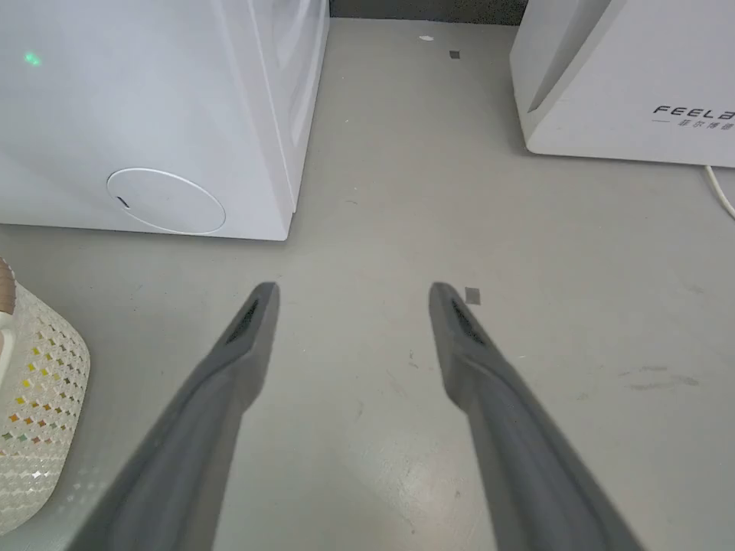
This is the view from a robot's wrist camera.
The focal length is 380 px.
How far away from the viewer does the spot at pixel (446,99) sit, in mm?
590
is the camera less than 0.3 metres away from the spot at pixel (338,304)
no
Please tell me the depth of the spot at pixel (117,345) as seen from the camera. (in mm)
394
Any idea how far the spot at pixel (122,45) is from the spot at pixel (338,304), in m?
0.298
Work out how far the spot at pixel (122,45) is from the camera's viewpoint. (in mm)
218
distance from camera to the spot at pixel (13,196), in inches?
14.6
